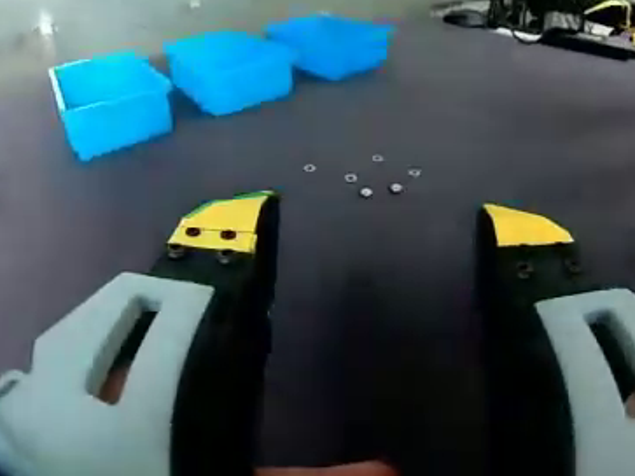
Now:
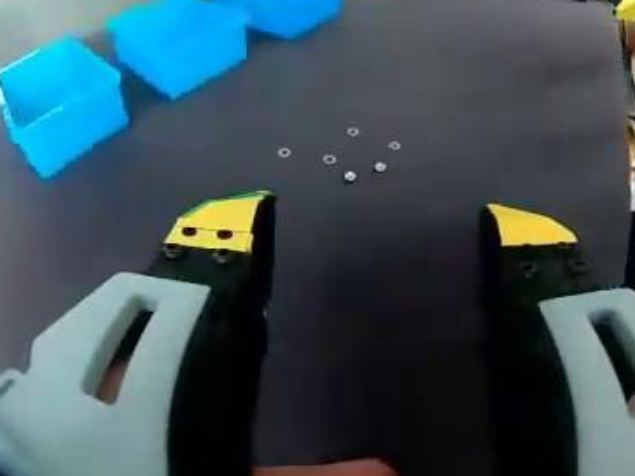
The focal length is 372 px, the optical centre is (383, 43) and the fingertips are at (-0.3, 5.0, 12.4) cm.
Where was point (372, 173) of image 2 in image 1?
[389, 193]
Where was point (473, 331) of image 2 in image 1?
[474, 338]
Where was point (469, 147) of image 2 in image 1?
[489, 179]
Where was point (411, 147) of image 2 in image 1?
[432, 175]
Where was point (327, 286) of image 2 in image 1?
[339, 293]
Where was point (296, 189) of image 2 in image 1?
[311, 199]
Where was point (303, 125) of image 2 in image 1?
[333, 149]
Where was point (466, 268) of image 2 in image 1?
[465, 281]
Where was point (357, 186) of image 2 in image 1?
[372, 201]
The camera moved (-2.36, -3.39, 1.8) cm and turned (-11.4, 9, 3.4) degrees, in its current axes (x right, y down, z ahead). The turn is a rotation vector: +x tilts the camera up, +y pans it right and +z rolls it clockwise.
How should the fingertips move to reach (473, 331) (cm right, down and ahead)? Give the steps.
Same point in image 1: (474, 338)
Lens distortion: too large to triangulate
Depth ≈ 14.5 cm
Right of the camera ≈ 4.6 cm
Down from the camera ≈ 14.9 cm
From the fingertips = (right, down, depth) - fingertips = (4.6, 14.9, 14.5) - (-0.3, 5.0, 12.4) = (4.9, 9.9, 2.1) cm
Between the fingers? no
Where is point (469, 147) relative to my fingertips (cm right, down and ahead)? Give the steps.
Same point in image 1: (489, 179)
Lens distortion: too large to triangulate
Depth ≈ 28.0 cm
Right of the camera ≈ 6.8 cm
Down from the camera ≈ 8.2 cm
From the fingertips = (right, down, depth) - fingertips = (6.8, 8.2, 28.0) - (-0.3, 5.0, 12.4) = (7.1, 3.2, 15.6) cm
Between the fingers? no
